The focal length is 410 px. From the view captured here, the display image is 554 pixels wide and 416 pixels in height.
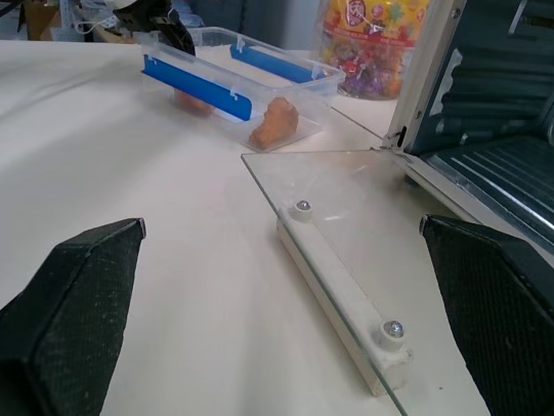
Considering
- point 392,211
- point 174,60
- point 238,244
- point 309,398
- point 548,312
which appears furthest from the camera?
point 174,60

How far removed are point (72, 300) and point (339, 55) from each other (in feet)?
1.959

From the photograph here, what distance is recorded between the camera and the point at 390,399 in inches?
7.29

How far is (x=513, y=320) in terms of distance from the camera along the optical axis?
6.9cm

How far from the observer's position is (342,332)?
209mm

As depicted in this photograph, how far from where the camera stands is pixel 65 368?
0.061 metres

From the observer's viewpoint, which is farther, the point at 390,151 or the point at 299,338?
the point at 390,151

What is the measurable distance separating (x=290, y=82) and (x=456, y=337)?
0.497 m

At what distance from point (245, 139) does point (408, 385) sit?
0.284 m

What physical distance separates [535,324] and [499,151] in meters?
0.371

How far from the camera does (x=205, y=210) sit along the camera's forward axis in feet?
0.971

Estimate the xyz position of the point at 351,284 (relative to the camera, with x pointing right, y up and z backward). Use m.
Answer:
(0.040, -0.041, -0.220)

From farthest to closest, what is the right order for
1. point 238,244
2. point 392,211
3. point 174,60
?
point 174,60 → point 392,211 → point 238,244

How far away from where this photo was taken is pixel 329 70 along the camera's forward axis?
489 millimetres

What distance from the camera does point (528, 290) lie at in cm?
6.6

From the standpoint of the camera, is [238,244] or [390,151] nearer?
[238,244]

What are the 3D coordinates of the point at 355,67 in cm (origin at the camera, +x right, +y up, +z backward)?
(11.5, 20.5, -58.9)

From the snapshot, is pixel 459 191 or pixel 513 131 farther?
pixel 513 131

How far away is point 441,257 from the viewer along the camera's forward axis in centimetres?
9.5

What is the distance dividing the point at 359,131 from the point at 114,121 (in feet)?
0.908

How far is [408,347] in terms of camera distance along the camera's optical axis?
0.623 feet

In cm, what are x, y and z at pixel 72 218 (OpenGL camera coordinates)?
(-13.6, -0.7, -26.4)

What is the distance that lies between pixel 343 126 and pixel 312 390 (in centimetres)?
36.5
